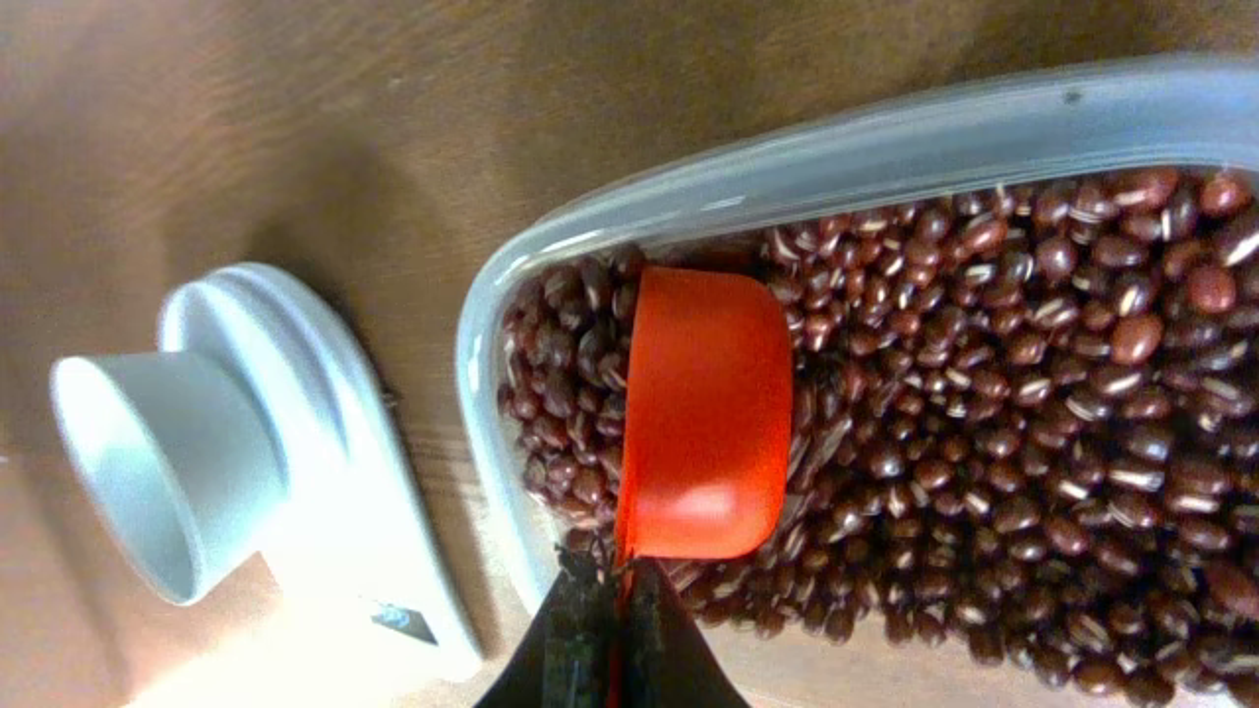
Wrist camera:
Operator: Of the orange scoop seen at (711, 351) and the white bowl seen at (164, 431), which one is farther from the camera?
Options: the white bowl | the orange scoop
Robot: the white bowl
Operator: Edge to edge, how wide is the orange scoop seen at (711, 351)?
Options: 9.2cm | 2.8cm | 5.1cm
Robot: 2.8cm
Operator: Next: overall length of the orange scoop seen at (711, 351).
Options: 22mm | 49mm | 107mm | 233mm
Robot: 49mm
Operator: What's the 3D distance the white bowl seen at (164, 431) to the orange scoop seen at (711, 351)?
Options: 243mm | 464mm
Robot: 243mm
